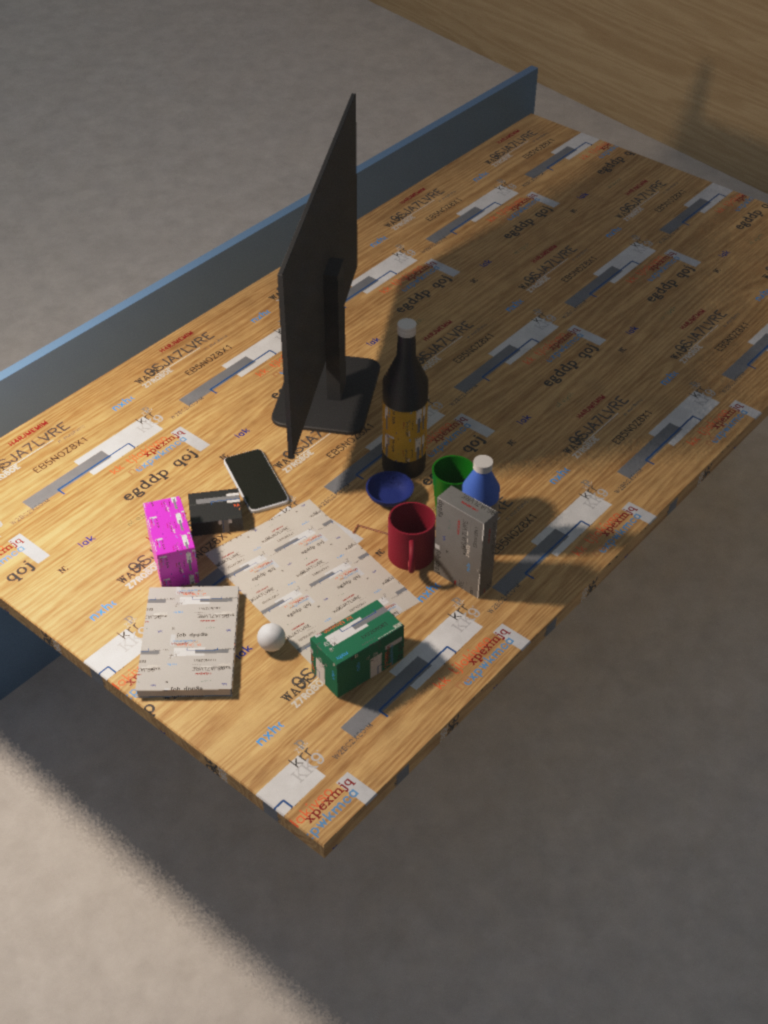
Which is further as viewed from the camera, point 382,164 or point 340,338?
point 382,164

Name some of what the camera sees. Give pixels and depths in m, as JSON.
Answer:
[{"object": "ball", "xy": [271, 637], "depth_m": 1.951}]

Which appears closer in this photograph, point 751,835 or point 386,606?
point 386,606

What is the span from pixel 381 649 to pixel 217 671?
0.803 ft

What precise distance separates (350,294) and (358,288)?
2.7 cm

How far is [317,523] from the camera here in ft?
7.152

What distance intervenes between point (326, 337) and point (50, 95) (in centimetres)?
276.9

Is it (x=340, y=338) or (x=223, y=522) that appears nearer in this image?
(x=223, y=522)

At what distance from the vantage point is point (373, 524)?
7.150 feet

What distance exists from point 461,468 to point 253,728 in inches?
22.23

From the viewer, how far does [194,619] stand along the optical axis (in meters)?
2.003

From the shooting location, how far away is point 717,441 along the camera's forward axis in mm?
2337

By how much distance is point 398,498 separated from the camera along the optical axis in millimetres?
2219

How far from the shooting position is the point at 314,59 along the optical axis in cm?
479.9

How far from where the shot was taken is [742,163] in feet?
13.614

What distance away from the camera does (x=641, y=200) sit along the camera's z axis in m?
2.930

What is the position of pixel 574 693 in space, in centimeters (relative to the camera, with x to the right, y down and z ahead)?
(39.2, 37.4, 269.4)

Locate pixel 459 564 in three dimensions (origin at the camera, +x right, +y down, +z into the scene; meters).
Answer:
(0.118, 0.082, 2.043)
